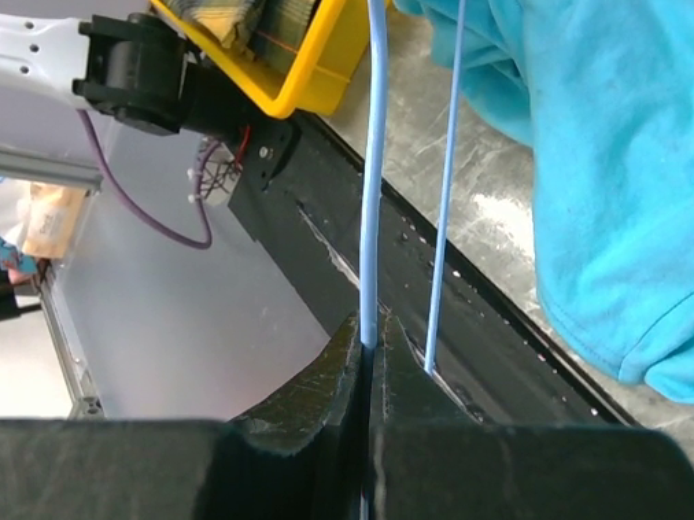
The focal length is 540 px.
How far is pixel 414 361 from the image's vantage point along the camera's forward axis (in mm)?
105

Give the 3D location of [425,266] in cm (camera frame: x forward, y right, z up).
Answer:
(38.1, 5.6, -0.5)

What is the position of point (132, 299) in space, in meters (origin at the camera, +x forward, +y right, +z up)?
(0.725, -0.278, -0.052)

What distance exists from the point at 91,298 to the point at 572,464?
2.904 feet

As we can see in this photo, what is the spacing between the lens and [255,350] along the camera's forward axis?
1.706 ft

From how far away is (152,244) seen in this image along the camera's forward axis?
0.69m

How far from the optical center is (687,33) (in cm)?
22.2

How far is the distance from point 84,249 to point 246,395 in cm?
47.4

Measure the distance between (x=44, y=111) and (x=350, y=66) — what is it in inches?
20.11

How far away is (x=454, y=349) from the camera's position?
1.172 ft

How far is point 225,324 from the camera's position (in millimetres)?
558

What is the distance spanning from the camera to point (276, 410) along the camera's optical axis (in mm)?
81

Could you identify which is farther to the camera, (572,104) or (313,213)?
(313,213)

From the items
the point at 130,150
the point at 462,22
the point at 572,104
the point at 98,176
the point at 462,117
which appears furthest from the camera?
the point at 98,176

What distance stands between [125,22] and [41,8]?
333mm

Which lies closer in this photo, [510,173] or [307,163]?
[510,173]

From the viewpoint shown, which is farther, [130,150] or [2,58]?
[130,150]

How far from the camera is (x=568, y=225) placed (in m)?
0.23

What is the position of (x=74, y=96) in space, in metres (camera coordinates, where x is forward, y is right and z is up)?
(0.438, -0.213, 0.128)

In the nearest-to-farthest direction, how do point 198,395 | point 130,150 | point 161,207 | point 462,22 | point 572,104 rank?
point 572,104 < point 462,22 < point 198,395 < point 161,207 < point 130,150

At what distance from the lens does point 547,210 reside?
24.2 cm

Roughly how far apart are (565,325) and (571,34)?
0.428ft

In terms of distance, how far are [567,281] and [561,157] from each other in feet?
0.18
